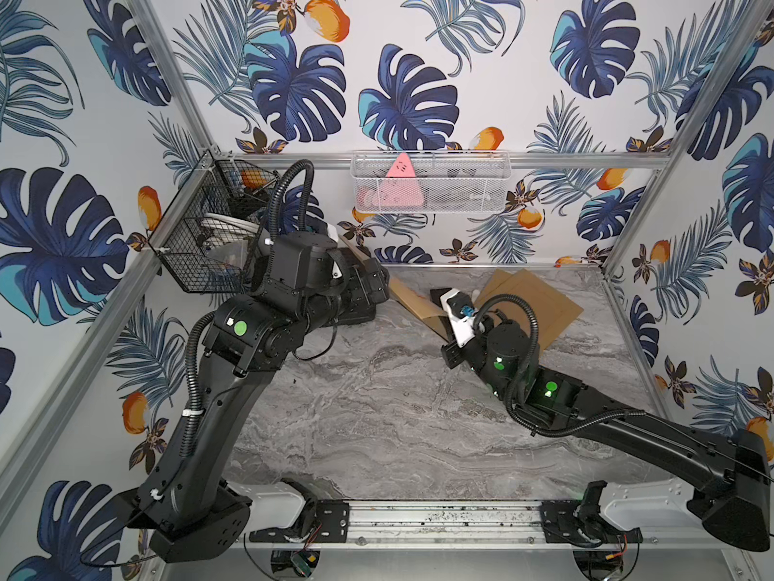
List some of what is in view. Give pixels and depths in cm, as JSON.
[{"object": "aluminium base rail", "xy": [371, 522], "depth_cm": 77.4}, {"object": "pink triangle item", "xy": [401, 187], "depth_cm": 92.7}, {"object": "black wire basket", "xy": [200, 240], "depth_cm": 85.8}]
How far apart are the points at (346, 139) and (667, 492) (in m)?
0.98
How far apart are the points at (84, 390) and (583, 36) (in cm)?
111.9
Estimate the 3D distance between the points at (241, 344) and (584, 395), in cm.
45.1
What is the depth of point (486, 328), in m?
0.62
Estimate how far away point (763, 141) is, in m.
0.71
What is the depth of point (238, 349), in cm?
37.2
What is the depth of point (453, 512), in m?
0.78
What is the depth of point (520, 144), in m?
0.94
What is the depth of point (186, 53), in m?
0.78
